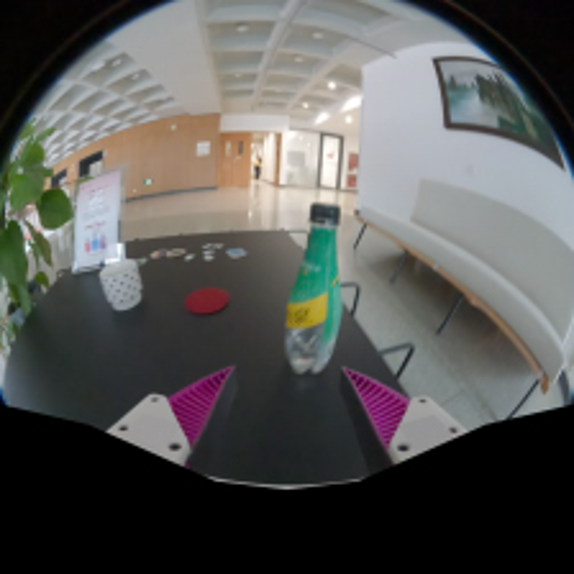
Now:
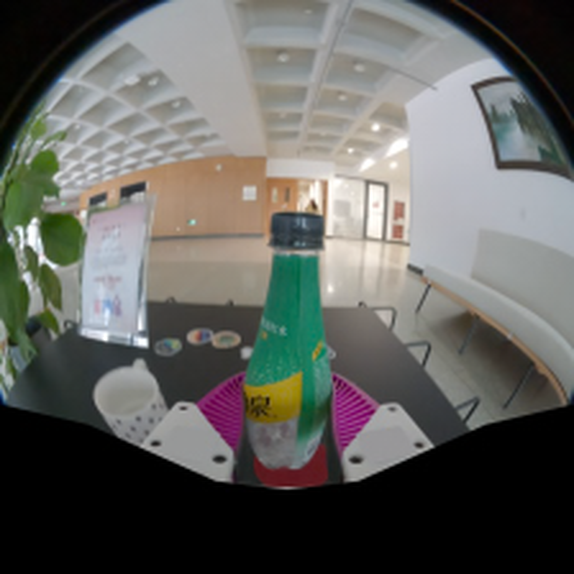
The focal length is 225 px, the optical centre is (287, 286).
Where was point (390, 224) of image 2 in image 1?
[345, 173]
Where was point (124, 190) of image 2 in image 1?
[83, 163]
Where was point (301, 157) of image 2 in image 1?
[255, 112]
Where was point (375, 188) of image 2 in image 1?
[330, 140]
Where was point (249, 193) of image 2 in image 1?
[203, 148]
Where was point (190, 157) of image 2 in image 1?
[146, 120]
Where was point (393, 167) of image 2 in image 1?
[348, 121]
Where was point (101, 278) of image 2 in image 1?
[90, 225]
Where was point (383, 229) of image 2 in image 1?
[337, 178]
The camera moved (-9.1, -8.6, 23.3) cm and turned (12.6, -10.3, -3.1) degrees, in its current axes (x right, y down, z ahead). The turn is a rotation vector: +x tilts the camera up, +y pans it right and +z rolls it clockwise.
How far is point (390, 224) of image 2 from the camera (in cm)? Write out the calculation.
Same point in image 1: (345, 173)
Lens distortion: too large to triangulate
Depth by eye ≈ 597.3 cm
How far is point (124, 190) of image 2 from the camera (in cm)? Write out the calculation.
Same point in image 1: (83, 163)
Lens distortion: too large to triangulate
Depth by eye ≈ 583.8 cm
